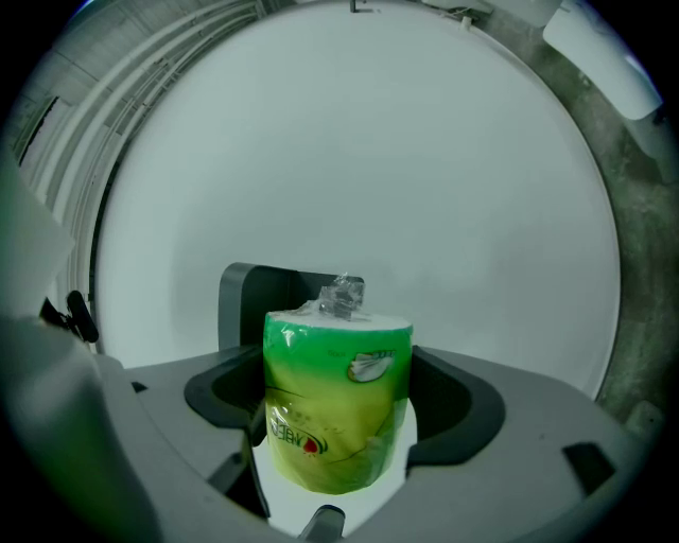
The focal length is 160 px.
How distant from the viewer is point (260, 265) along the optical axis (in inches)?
4.37

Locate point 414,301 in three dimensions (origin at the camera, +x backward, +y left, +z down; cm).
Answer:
(-16.3, -8.7, 3.7)

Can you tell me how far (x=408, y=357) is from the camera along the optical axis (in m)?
0.06

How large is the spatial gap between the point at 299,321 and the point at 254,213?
187mm

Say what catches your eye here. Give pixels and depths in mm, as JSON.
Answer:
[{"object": "new roll", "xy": [337, 407], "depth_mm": 51}]

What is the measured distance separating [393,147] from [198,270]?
33.3 cm

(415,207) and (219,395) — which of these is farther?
(415,207)

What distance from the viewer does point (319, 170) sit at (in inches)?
7.36

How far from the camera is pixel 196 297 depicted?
0.20 metres

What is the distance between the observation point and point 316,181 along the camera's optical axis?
0.611ft

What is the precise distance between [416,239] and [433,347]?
12.7cm

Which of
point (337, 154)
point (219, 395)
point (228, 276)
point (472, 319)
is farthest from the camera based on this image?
point (337, 154)

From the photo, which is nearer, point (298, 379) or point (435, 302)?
point (298, 379)

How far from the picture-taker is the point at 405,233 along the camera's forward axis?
0.555ft

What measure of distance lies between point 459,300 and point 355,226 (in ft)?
0.49

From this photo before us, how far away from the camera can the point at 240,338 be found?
89 millimetres

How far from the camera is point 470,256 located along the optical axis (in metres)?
0.16

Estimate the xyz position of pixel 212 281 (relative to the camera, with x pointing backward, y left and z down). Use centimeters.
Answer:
(-19.9, 17.7, 2.0)
